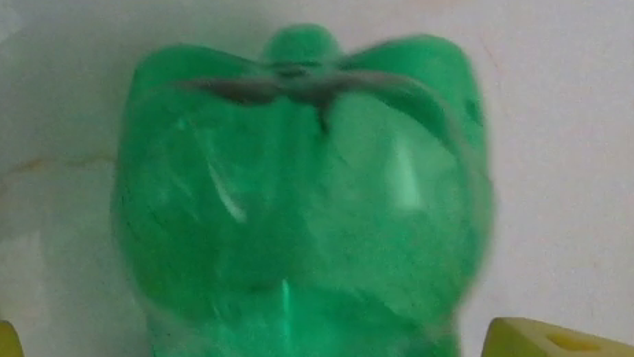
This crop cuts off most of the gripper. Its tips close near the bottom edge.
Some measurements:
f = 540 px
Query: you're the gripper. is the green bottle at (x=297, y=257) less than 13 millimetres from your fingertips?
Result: No.
